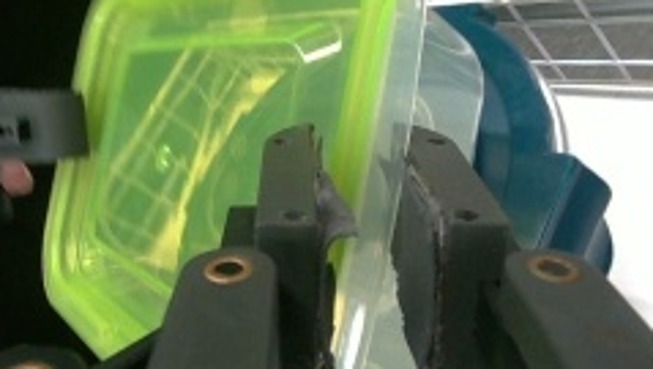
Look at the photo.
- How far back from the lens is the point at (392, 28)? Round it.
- 10cm
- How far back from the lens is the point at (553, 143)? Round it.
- 15cm
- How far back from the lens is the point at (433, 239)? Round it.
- 8cm
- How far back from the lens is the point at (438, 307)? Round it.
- 8cm
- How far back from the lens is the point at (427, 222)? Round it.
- 8cm
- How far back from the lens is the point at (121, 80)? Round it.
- 20cm
